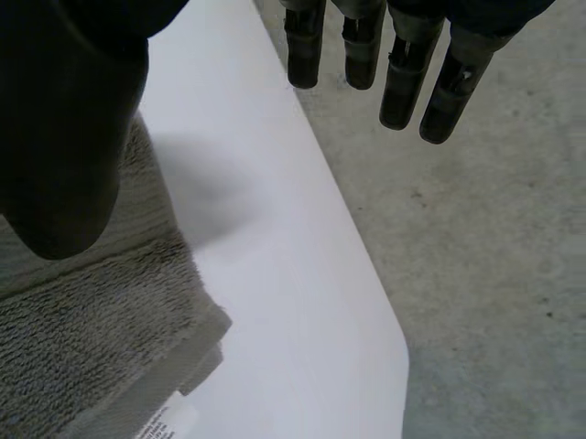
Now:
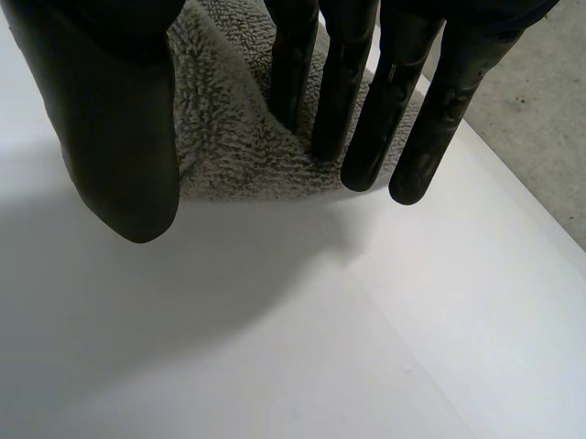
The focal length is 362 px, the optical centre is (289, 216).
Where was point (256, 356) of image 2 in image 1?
out of view
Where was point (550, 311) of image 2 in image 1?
[241, 294]
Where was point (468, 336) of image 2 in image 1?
out of view
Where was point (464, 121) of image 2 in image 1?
[290, 85]
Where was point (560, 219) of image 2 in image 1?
[351, 208]
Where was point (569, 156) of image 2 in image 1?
[371, 148]
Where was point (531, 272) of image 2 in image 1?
[246, 249]
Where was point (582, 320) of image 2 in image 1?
[292, 307]
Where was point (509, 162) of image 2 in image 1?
[321, 140]
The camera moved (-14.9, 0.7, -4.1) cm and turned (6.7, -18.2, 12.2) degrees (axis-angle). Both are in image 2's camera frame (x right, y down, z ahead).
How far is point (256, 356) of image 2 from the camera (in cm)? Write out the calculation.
In image 1: out of view, so can't triangulate
Depth ~ 10.9 cm
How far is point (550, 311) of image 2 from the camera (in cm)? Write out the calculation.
In image 1: (241, 294)
Lens distortion: small
Without the rotation = (241, 294) rotated by (-6.7, 18.2, -12.2) degrees = (380, 338)
Disparity in x = 380 - 550 = -170 px
Pixels from centre = 380 - 289 = 91 px
Depth = (focal length * move right - pixels from centre * move ahead) / disparity = (362 * (-14.9) - 91 * (-4.1)) / (-170) = (-5393.8 - (-373.1)) / (-170) = -5020.7 / (-170) = 29.5 cm
